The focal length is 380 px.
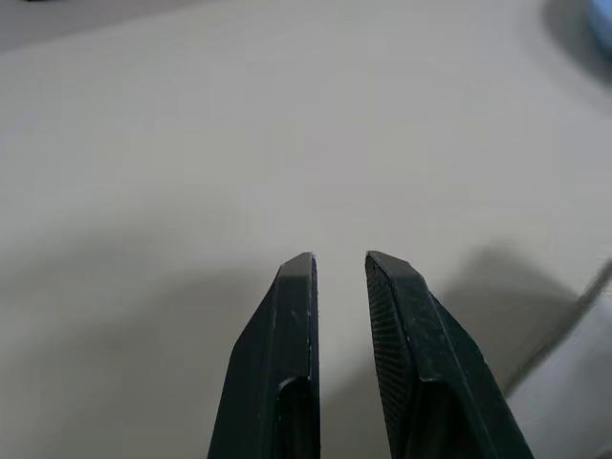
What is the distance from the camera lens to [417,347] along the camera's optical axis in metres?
0.062

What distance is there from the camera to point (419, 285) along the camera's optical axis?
7.4 centimetres

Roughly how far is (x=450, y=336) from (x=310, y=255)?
0.038 meters

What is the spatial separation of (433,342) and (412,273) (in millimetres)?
17

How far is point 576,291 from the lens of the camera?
15.9 centimetres

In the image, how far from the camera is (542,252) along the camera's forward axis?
17.0 cm

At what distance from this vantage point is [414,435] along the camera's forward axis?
63mm

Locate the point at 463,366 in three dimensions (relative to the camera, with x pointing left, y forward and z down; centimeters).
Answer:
(-2.5, 6.0, 2.2)

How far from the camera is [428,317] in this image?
0.067 m

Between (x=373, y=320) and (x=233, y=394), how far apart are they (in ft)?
0.130

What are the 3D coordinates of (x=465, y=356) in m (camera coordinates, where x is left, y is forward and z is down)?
(-0.026, 0.062, 0.021)

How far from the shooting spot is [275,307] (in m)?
0.071

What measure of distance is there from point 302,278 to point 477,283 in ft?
0.368

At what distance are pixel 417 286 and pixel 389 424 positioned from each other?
27 millimetres

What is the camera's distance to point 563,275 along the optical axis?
0.164 metres

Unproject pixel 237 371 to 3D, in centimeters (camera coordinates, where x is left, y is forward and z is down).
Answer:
(1.1, 6.2, 2.3)

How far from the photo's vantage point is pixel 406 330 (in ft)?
0.212
